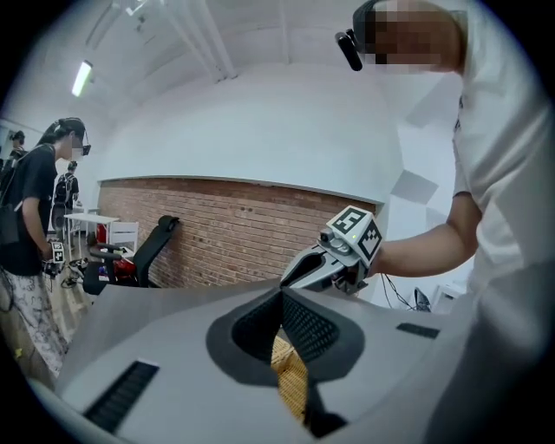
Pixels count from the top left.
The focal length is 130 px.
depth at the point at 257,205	110.7cm.
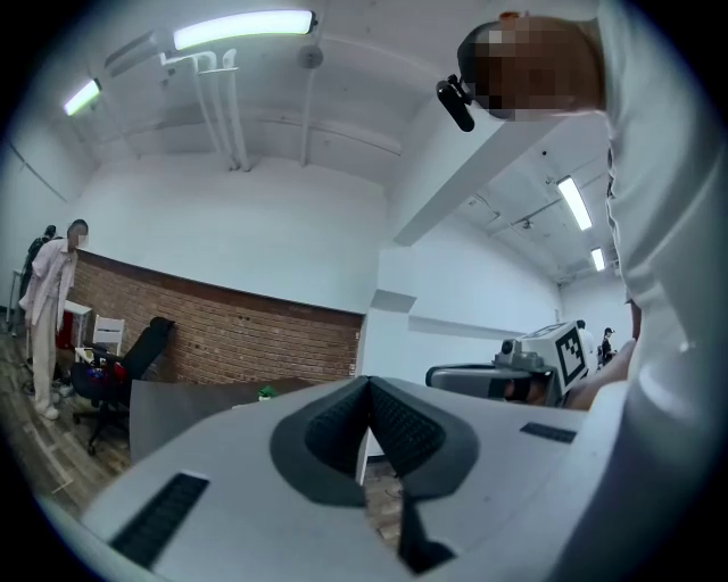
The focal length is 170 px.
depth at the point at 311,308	158.7cm.
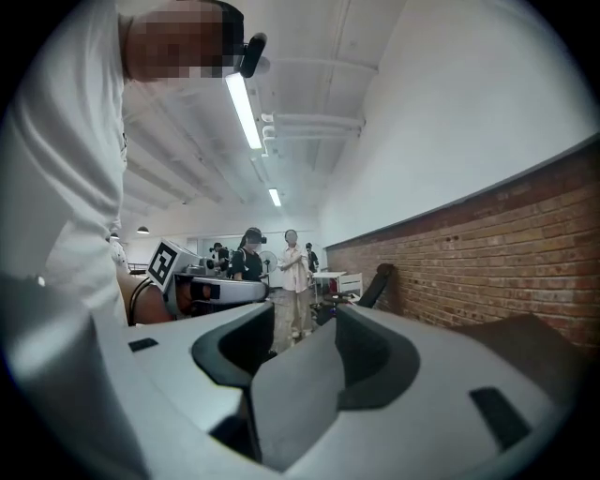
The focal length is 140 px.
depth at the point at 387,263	149.0cm.
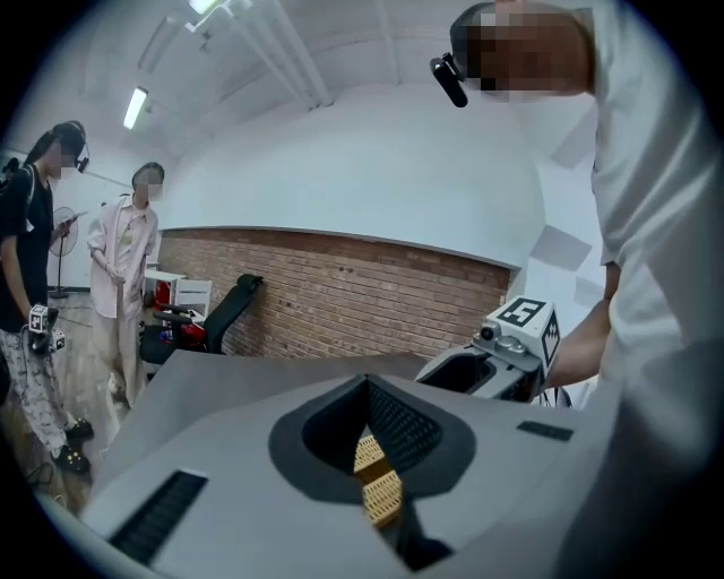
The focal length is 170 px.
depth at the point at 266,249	137.8cm.
